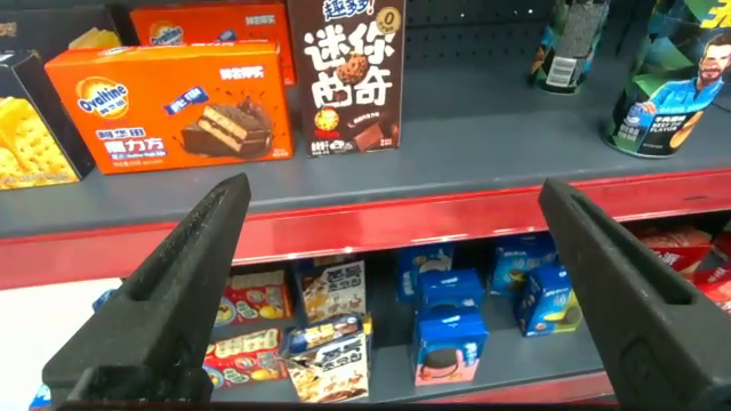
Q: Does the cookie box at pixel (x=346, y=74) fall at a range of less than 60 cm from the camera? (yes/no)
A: yes
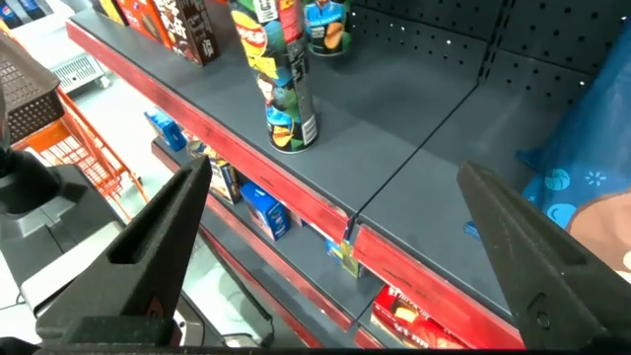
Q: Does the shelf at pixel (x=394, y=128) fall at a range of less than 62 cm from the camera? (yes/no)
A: yes
